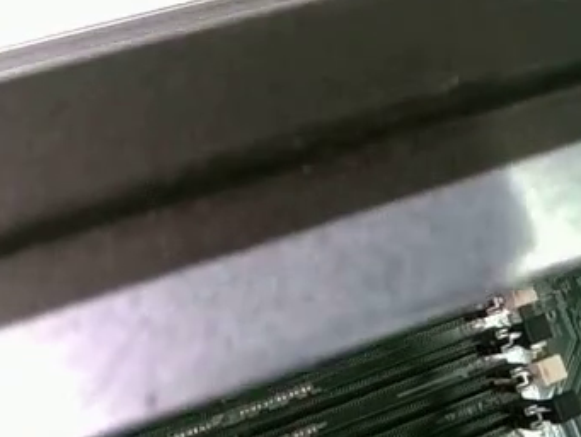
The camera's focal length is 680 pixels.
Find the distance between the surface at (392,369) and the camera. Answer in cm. 18.1 cm
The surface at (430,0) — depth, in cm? 3.7 cm
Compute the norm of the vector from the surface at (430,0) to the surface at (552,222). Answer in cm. 1.4 cm
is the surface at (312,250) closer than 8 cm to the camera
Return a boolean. true
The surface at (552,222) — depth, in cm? 3.7 cm
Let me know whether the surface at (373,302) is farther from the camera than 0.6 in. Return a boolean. true
